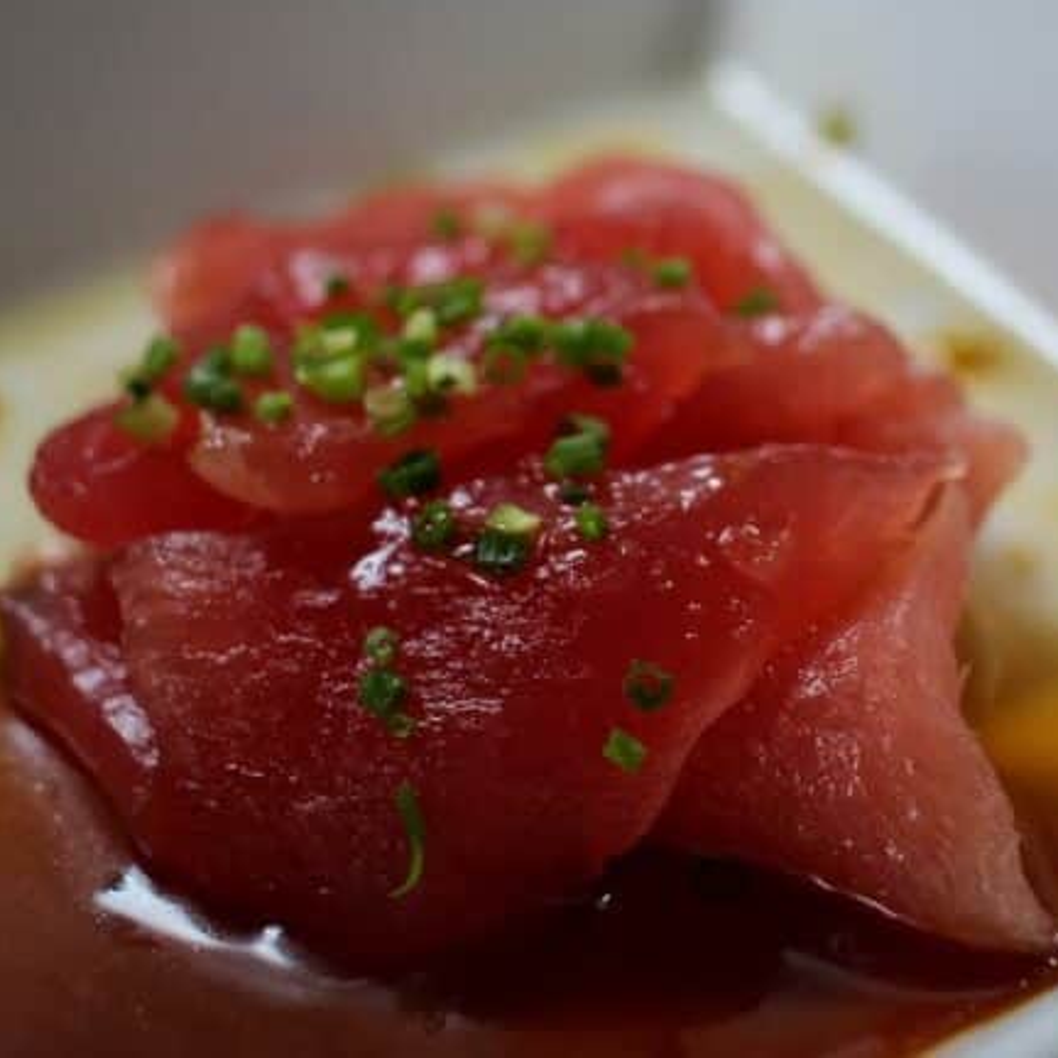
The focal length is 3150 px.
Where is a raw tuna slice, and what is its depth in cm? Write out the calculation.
Pixel: (471, 674)
Edge pixels: (96, 772), (914, 554)
Span in pixels = sqrt((914 - 96)^2 + (772 - 554)^2) = 847 px
Real span: about 5.6 cm
Distance from the camera = focal length * real span / span in pixels = 3150 * 5.6 / 847 = 20.8 cm
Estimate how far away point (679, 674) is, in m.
0.21
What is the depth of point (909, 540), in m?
0.22
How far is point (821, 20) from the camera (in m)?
0.29
